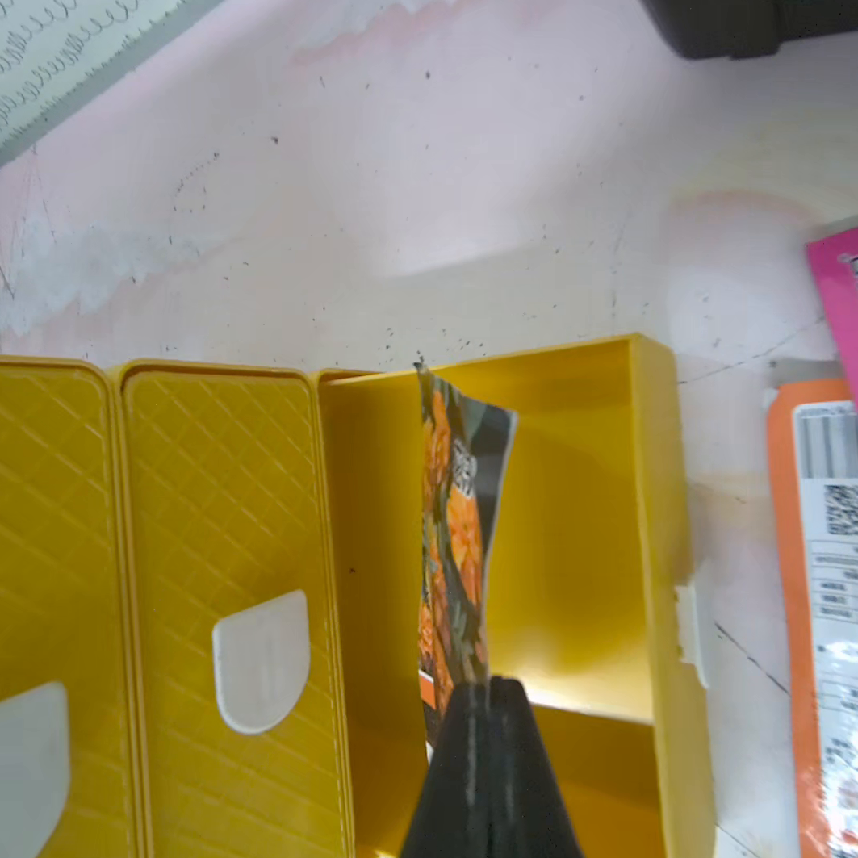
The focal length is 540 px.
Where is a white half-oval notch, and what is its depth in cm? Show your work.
Pixel: (265, 635)
Edges: (214, 667), (309, 660)
Size in pixels = √((309 - 214)² + (667 - 660)²) = 95 px
Real size ≈ 3.2 cm
Depth = focal length × real size / size in pixels = 540 × 3.2 / 95 = 18.2 cm
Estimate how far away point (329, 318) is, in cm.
32.4
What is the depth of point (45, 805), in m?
0.125
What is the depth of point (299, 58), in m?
0.337
